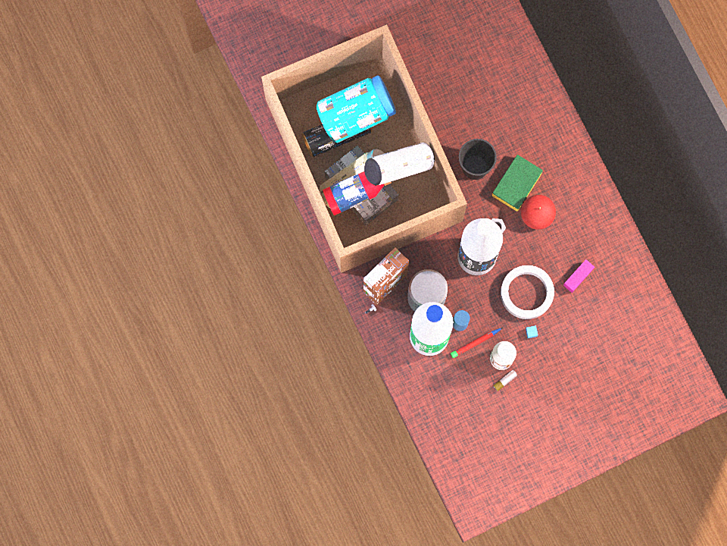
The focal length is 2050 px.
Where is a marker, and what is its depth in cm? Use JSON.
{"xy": [474, 343], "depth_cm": 397.2}
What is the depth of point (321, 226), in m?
4.002
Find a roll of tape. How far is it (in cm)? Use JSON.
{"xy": [538, 274], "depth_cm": 398.2}
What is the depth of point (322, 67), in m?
3.966
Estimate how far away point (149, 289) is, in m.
4.837
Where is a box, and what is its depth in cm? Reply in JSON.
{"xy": [385, 276], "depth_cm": 383.5}
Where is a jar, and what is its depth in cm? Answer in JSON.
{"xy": [355, 108], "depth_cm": 390.5}
